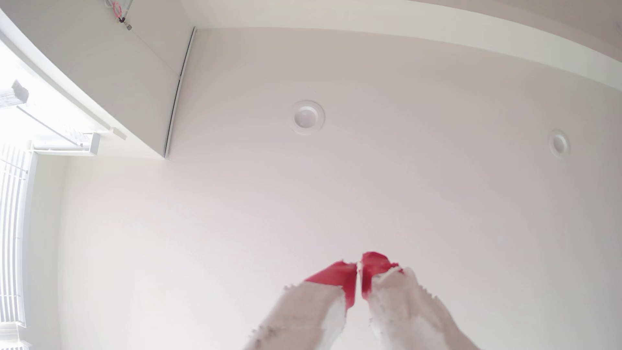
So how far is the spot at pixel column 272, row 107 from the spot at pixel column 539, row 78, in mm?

Approx. 1255 mm

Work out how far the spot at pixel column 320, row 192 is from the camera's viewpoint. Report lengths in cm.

Approx. 148.0 cm

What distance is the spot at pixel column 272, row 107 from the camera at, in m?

Approx. 1.558 m

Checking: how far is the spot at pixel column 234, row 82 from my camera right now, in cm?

Approx. 158.7 cm

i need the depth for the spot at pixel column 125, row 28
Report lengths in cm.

Approx. 108.2 cm

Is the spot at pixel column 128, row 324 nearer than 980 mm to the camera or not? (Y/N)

N

